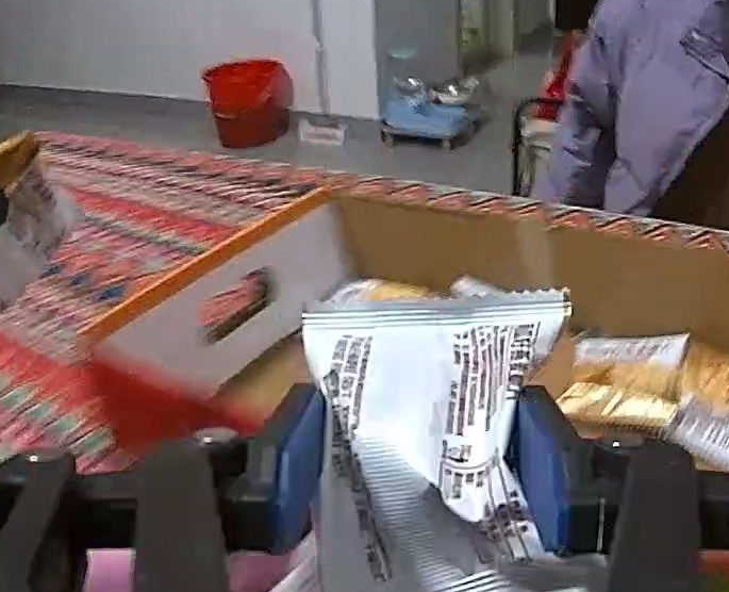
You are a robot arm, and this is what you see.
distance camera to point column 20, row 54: 3.76m
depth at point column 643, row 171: 1.15m
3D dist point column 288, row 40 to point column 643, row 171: 2.12m
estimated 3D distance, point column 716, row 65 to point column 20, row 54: 3.71m
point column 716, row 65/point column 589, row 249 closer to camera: point column 589, row 249
